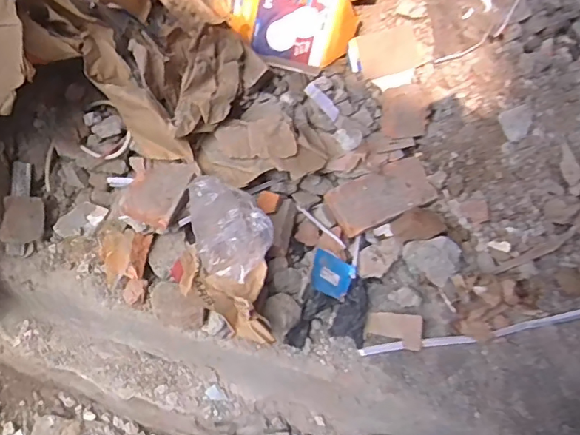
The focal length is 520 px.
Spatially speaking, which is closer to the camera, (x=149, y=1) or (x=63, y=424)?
(x=149, y=1)

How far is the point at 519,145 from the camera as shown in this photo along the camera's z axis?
1.031 meters

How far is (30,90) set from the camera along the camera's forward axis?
1046 mm

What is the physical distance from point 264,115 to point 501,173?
1.530 feet

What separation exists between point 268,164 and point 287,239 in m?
0.143

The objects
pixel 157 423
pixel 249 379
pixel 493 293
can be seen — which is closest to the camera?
pixel 493 293

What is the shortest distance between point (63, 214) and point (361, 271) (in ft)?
2.010

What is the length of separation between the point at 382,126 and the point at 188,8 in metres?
0.463

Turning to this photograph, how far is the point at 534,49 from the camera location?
1.198 metres

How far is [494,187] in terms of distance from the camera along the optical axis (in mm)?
1037

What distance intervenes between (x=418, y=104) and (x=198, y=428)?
0.859 metres

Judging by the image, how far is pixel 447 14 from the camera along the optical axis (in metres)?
1.105

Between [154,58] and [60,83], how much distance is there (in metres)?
0.254

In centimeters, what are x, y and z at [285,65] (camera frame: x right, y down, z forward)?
(-0.9, -30.9, 106.6)

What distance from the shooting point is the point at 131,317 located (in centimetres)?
101.6

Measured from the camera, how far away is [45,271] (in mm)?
1016

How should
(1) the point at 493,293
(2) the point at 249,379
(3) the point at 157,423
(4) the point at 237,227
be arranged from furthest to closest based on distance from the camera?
1. (3) the point at 157,423
2. (2) the point at 249,379
3. (1) the point at 493,293
4. (4) the point at 237,227

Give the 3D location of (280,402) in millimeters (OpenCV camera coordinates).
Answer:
(-23, 401, 1137)

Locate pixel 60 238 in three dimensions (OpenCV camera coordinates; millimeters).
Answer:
(-465, 43, 1027)

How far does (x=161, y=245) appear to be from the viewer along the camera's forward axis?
99.7cm

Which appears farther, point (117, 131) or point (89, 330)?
point (89, 330)

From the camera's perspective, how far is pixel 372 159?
104.3 cm

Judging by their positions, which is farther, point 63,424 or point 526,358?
point 63,424
